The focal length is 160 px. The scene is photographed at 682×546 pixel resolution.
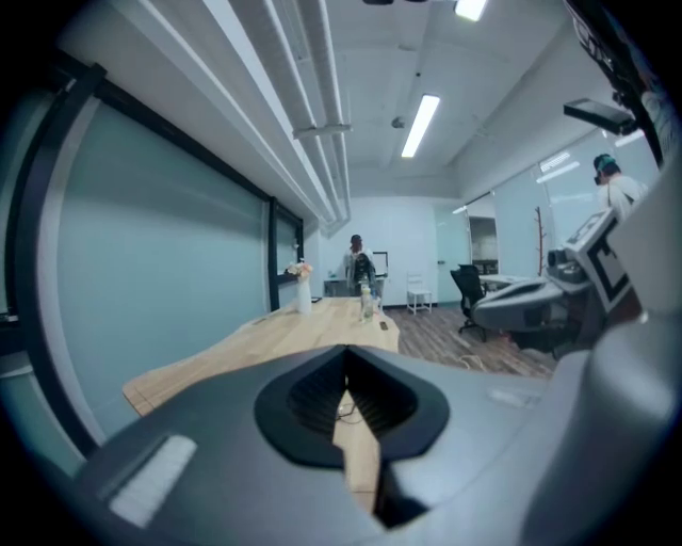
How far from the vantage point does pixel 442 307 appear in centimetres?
327.7

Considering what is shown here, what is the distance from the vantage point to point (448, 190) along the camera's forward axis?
3312 millimetres

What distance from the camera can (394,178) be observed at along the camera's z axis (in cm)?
341.8

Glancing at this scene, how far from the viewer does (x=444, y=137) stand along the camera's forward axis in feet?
7.497

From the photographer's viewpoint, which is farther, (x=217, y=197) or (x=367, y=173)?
(x=367, y=173)

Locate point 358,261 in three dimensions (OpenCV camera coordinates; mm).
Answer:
(214, -91, 2258)

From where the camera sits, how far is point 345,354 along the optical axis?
10.3 cm

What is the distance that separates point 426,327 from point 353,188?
10.653 feet

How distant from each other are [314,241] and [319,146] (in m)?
1.514

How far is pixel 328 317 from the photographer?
0.929 metres

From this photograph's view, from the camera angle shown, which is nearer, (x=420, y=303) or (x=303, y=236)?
(x=303, y=236)

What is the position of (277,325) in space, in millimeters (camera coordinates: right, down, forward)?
(-347, 304, 787)

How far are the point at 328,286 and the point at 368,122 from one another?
2.998 metres

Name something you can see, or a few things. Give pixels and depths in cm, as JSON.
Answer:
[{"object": "table", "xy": [278, 342], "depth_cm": 59.4}]

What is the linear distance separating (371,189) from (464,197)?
2.282 meters

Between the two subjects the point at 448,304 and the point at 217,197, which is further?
the point at 448,304

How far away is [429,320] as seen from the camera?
2.627m

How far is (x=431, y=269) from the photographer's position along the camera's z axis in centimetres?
334.9
